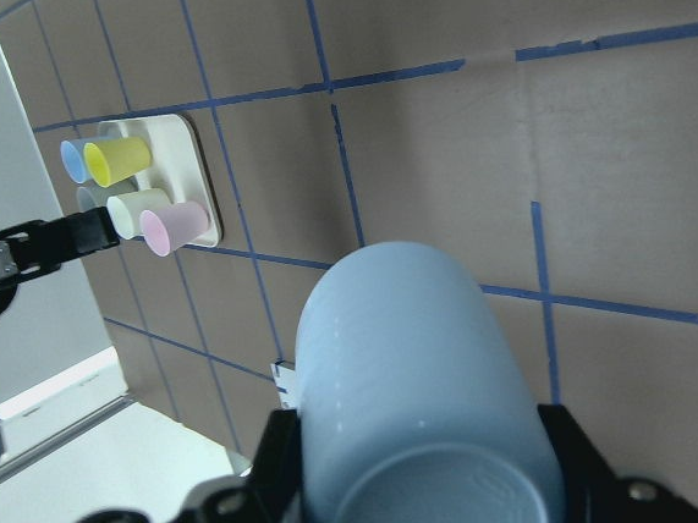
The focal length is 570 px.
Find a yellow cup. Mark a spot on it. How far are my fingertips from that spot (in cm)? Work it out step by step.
Where the fingertips would meet: at (417, 434), depth ≈ 16.0 cm
Yellow cup: at (116, 159), depth ≈ 92.0 cm
Forward = object depth − fingertip depth = 92.0 − 16.0 = 76.0 cm
Right of the fingertips ≈ -43.0 cm
Down from the fingertips ≈ -17.2 cm
Distance = √(forward² + right² + down²) = √(76.0² + (-43.0)² + (-17.2)²) = 89.0 cm
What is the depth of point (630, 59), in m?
0.447
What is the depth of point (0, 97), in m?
1.354
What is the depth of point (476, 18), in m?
0.516
